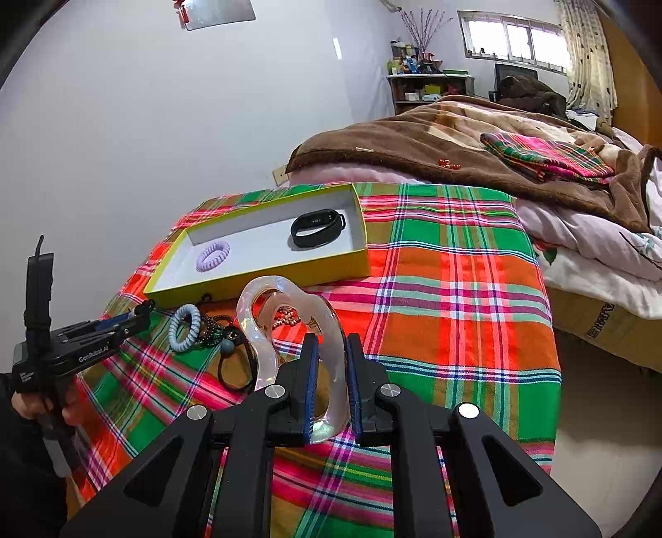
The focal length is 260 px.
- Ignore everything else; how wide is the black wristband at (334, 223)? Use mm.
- About 69 mm.
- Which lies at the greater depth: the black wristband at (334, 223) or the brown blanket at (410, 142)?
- The brown blanket.
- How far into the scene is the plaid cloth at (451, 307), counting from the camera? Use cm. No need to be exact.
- About 19 cm.
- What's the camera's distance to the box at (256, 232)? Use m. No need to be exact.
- About 0.35 m.
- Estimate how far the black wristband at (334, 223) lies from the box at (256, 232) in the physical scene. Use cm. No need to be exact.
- About 13 cm.
